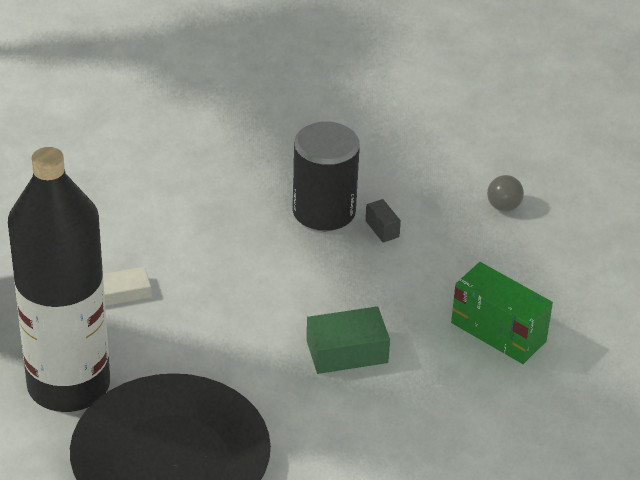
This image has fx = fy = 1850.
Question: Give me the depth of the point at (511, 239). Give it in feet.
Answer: 7.0

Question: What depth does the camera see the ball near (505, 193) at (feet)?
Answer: 7.0

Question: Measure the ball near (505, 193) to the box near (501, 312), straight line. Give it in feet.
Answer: 0.7

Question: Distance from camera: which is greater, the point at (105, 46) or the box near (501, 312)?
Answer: point at (105, 46)

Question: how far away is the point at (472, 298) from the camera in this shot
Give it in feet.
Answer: 6.5

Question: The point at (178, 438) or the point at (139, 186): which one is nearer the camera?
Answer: point at (178, 438)

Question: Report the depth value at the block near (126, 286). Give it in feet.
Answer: 6.7

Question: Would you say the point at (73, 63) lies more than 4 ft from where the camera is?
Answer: yep

